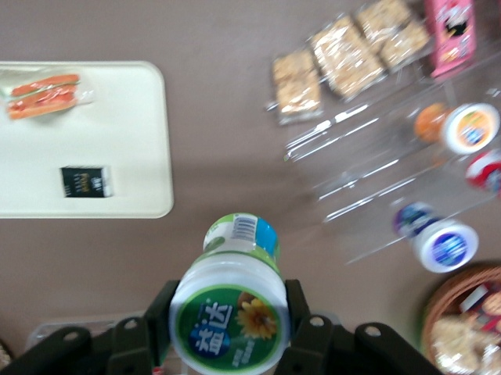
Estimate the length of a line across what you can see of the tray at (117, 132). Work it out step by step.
Real size ≈ 27.3 cm
Edge pixels: (86, 62), (86, 218)
Apparent size = 218 - 62 = 156 px
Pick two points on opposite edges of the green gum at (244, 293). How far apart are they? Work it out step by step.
Real size ≈ 4.8 cm
Edge pixels: (171, 300), (285, 290)
Apparent size = √((285 - 171)² + (300 - 290)²) = 114 px
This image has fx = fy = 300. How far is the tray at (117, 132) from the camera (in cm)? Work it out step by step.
Depth = focal length × real size / apparent size = 300 × 27.3 / 156 = 52.5 cm
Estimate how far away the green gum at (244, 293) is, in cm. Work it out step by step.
Depth = focal length × real size / apparent size = 300 × 4.8 / 114 = 12.6 cm
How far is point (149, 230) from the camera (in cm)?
56.9
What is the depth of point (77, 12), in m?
0.465
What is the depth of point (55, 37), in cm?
47.4
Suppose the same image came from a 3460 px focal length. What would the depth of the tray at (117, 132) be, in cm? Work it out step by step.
Depth = focal length × real size / apparent size = 3460 × 27.3 / 156 = 605.5 cm
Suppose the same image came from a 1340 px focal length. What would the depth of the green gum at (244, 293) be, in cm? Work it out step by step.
Depth = focal length × real size / apparent size = 1340 × 4.8 / 114 = 56.4 cm
